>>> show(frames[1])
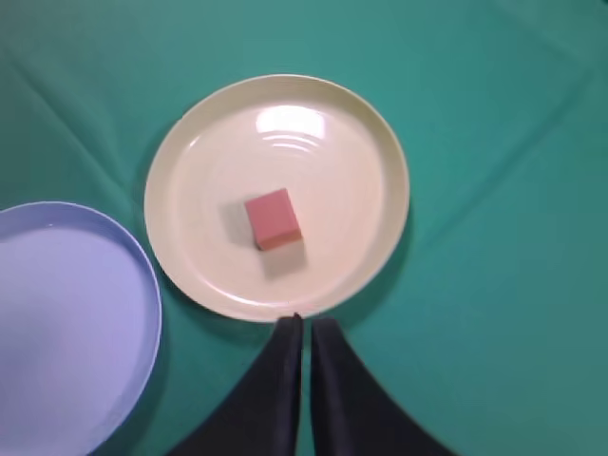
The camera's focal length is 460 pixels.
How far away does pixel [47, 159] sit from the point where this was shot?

~40.5 cm.

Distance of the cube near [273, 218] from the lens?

~32.8 cm.

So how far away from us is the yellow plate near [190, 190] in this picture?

~37.3 cm.

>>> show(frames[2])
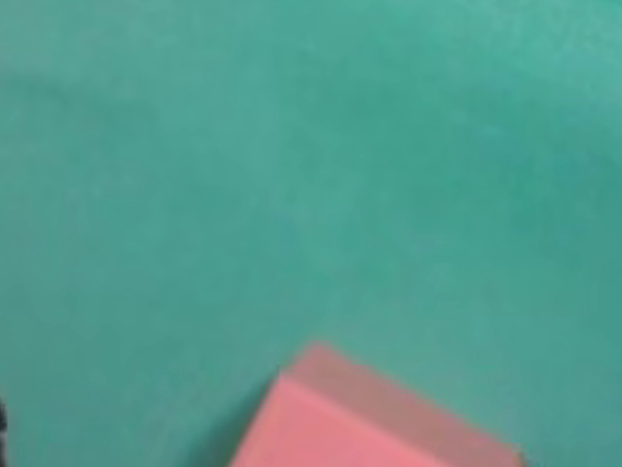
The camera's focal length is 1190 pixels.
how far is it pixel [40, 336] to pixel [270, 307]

~3.1 cm.

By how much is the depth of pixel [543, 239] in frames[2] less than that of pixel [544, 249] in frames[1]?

19.0 cm.

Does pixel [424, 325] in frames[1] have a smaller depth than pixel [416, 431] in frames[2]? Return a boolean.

False

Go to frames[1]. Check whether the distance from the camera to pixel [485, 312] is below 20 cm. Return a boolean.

False

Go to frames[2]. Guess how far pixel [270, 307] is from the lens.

~16.4 cm.

